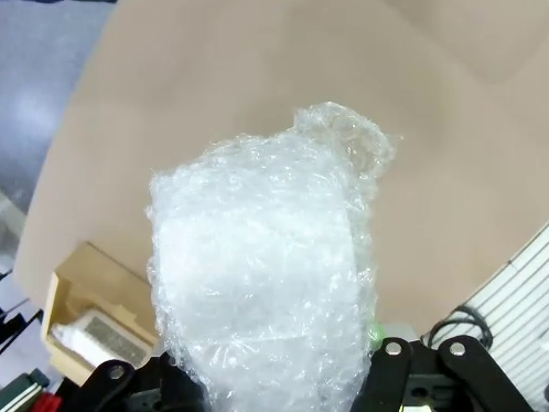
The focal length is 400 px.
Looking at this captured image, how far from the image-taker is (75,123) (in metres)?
0.500

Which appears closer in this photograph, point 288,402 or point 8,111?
point 288,402

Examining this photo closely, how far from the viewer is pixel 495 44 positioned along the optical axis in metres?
0.366

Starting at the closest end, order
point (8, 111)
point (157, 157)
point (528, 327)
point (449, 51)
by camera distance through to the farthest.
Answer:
1. point (449, 51)
2. point (157, 157)
3. point (528, 327)
4. point (8, 111)

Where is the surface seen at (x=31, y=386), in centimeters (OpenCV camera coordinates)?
(-89.4, 67.1, 118.2)

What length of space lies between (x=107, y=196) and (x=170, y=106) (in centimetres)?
17.1

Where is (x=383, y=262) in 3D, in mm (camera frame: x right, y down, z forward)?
(140, 73, 502)

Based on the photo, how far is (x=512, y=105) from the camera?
1.276ft

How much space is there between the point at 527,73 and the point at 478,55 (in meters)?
0.064

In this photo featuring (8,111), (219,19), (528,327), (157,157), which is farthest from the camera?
(8,111)

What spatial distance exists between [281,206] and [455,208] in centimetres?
42.3

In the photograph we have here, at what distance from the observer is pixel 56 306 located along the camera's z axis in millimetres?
561

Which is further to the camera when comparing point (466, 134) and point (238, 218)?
point (466, 134)

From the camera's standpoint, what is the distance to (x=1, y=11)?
1378 mm

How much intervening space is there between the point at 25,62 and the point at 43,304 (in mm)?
1308

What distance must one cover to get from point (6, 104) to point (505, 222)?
1.984m

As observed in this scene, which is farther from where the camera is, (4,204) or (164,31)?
(4,204)

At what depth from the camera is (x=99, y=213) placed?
0.555 meters

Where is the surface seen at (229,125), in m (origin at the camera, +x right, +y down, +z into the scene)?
(-0.053, -0.094, 0.463)

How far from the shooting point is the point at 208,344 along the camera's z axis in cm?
9.0

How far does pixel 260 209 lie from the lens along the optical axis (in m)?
0.091

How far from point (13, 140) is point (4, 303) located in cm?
119.2

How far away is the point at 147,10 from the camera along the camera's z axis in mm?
419
